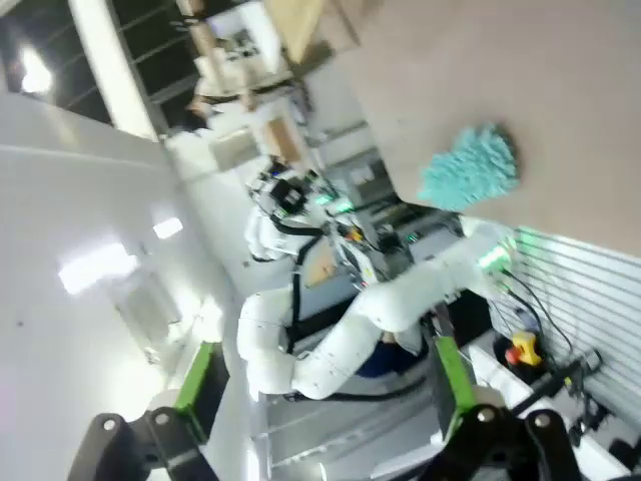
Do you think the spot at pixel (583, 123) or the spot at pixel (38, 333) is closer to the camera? the spot at pixel (583, 123)
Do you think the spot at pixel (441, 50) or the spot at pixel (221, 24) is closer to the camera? the spot at pixel (441, 50)
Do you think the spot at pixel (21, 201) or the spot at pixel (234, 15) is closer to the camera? the spot at pixel (21, 201)
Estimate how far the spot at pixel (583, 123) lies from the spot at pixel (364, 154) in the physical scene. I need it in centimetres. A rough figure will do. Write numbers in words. two hundred sixty-five centimetres
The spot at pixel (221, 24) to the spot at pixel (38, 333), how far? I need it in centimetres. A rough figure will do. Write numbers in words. three hundred thirty-two centimetres
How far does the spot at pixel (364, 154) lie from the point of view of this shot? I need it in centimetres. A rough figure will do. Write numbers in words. two hundred eighty-nine centimetres
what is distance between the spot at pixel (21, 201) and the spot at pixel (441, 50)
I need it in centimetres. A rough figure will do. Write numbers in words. two hundred thirty-two centimetres
